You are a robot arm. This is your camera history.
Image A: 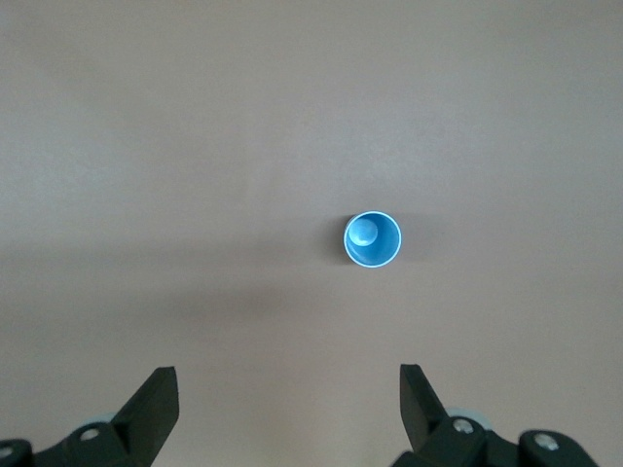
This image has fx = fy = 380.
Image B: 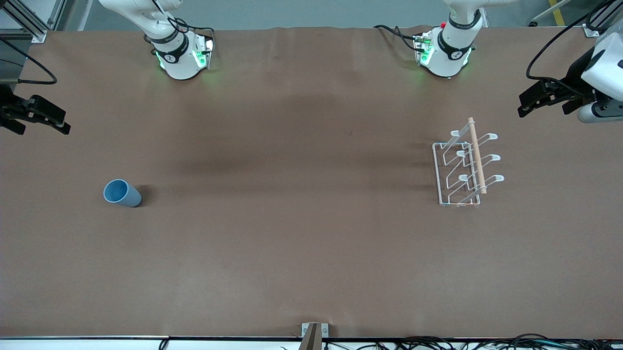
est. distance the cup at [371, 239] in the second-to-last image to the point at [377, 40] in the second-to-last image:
31 cm.
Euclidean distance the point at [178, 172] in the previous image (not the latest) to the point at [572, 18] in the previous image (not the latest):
67 cm.
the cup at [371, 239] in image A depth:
61 cm.
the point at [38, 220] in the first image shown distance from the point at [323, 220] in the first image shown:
48 cm.
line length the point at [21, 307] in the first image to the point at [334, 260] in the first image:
55 cm.
